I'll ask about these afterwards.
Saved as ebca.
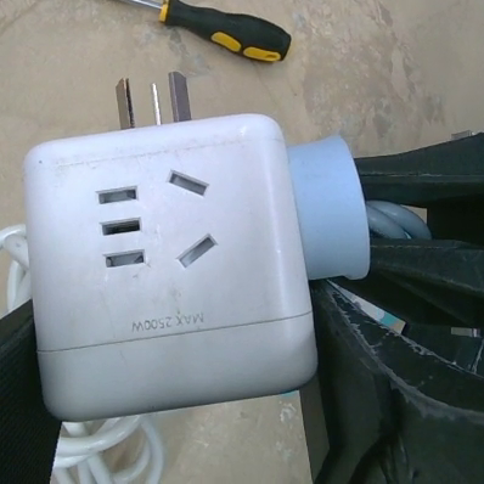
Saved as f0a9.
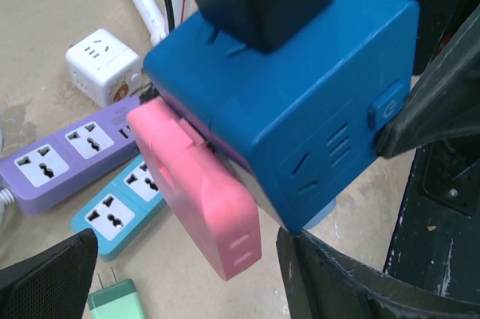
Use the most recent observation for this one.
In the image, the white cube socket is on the left.
